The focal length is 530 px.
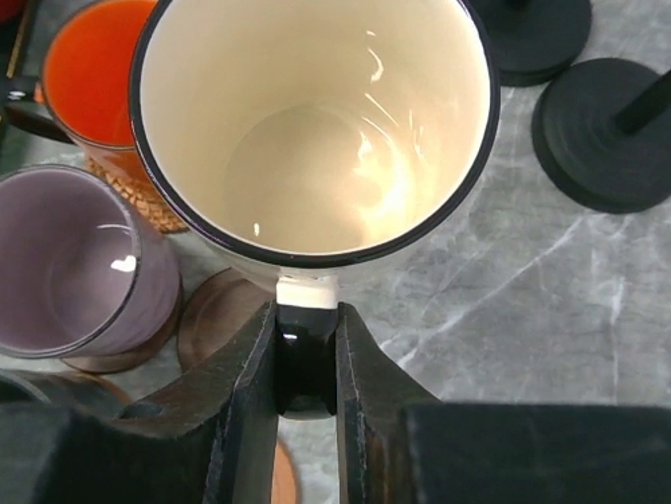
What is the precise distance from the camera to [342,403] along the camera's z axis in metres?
0.084

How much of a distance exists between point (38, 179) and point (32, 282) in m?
0.076

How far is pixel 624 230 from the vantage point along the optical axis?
35.0cm

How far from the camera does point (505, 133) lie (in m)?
0.362

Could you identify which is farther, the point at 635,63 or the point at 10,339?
the point at 635,63

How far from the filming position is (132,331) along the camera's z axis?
10.30 inches

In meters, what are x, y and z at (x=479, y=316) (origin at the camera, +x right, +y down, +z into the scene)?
(0.090, 0.040, 0.332)

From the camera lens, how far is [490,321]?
33.2cm

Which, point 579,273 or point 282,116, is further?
point 579,273

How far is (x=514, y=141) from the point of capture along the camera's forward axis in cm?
36.1

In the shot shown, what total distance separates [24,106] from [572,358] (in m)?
0.346

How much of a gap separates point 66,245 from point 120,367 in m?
0.079

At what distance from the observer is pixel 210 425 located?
6.7 centimetres

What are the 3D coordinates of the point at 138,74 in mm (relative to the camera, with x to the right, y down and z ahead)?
(-46, -42, 123)

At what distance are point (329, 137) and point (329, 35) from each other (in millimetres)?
33

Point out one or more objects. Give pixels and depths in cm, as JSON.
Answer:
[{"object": "bare dark brown coaster", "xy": [223, 321], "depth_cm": 31.8}, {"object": "cream cup", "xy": [318, 106], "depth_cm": 17.6}]

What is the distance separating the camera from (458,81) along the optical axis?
0.137m

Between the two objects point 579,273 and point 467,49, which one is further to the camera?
point 579,273
